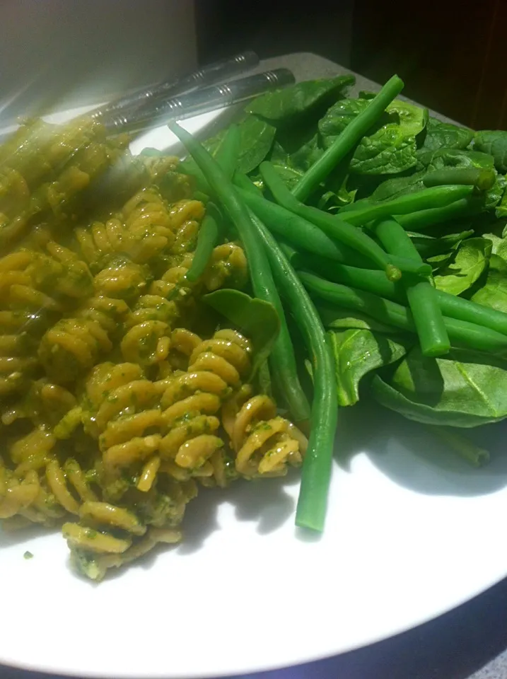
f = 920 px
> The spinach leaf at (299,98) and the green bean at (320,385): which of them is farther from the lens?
the spinach leaf
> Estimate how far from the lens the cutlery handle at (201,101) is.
37 centimeters
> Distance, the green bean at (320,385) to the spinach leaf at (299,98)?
13 centimeters
